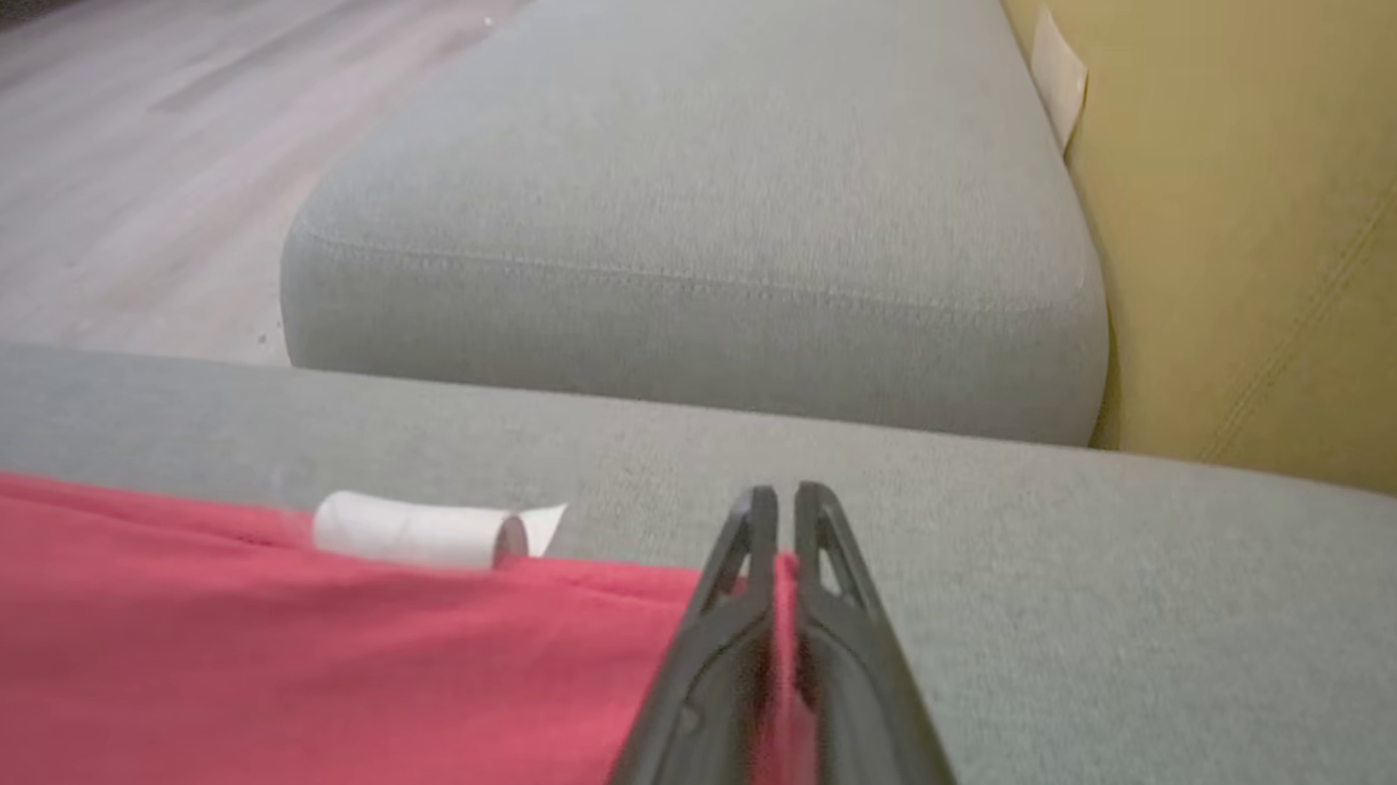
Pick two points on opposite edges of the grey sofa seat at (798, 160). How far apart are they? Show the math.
Physical size ≈ 49.7 cm
Opposite edges: (391, 119), (1071, 188)
Apparent size = √((1071 - 391)² + (188 - 119)²) = 683 px
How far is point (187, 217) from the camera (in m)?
1.063
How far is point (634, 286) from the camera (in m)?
0.417
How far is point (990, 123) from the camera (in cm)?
55.0
